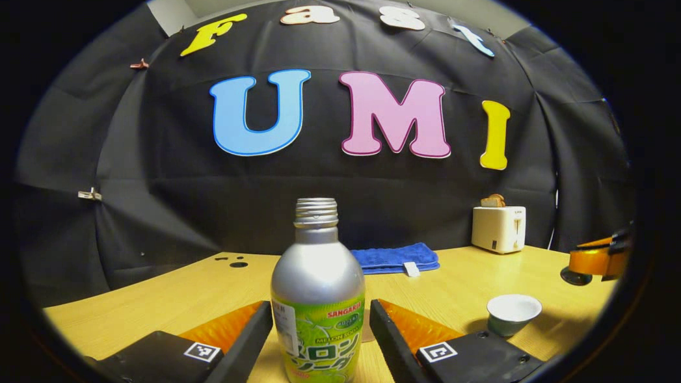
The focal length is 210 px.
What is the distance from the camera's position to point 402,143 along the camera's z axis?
1.802 feet

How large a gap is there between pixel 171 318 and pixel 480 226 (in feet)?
2.621

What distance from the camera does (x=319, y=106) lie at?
53.6 cm

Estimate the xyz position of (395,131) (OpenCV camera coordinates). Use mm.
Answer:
(153, -190, 545)

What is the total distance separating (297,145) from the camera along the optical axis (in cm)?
54.1

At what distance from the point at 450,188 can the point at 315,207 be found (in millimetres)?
564

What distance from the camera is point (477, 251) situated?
1.673 feet

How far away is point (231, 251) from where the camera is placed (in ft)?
1.828

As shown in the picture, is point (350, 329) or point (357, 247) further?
point (357, 247)

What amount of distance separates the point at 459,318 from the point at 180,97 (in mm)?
990

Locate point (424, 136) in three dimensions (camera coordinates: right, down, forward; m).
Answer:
(0.240, -0.182, 0.550)

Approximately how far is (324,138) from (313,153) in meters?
0.055

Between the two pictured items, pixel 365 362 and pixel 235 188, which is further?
pixel 235 188

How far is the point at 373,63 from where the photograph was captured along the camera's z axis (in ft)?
1.737

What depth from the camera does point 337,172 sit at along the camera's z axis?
0.552 m

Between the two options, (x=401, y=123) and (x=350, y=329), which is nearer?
(x=350, y=329)

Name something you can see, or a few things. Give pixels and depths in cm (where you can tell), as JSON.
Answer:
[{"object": "teacup", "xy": [513, 313]}, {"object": "tabletop", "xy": [166, 302], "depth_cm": 22.6}, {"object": "blue towel", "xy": [394, 258], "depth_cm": 50.6}, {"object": "water bottle", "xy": [317, 298]}, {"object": "white toaster", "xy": [498, 228], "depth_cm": 46.3}]

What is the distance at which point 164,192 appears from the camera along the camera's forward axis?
0.520 meters
